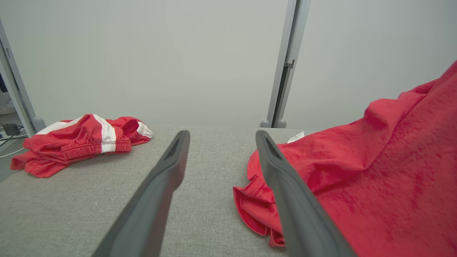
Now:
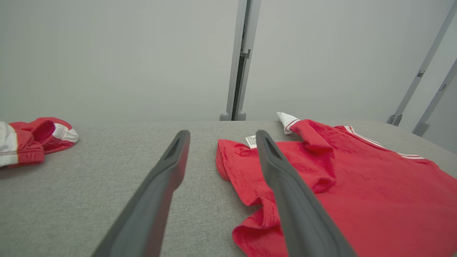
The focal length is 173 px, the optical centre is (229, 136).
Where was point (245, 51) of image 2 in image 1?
[289, 61]
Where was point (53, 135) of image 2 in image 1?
[137, 131]
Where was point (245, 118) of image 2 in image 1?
[285, 126]
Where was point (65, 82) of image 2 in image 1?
[131, 88]
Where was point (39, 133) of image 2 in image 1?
[125, 129]
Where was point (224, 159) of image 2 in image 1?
hidden
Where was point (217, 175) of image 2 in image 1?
hidden
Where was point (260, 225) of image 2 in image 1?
hidden
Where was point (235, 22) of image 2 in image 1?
[282, 34]
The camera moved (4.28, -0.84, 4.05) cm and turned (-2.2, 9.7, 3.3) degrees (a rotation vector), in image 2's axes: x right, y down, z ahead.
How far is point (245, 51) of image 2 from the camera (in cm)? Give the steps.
Match in image 1: (289, 61)
Lens distortion: small
Without the rotation = (289, 61) rotated by (2.2, -9.7, -3.3) degrees = (254, 54)
Parallax in x = 254 - 245 = 9 px, too small to triangulate
Estimated depth ≈ 66.5 cm
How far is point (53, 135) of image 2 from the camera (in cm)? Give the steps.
Match in image 1: (137, 131)
Lens distortion: too large to triangulate
Estimated depth ≈ 25.7 cm
